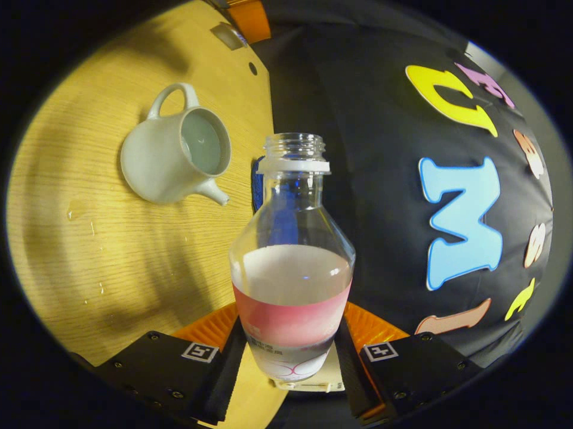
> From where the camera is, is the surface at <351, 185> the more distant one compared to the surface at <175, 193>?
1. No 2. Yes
2
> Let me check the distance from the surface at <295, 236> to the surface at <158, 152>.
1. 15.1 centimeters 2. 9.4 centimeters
2
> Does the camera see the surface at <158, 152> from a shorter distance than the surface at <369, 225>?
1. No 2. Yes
2
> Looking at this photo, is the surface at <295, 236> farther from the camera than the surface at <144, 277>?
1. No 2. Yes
1
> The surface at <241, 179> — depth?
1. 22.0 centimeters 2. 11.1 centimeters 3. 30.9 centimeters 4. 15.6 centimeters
3
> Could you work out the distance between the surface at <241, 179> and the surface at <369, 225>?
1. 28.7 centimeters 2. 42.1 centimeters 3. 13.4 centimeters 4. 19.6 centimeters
1
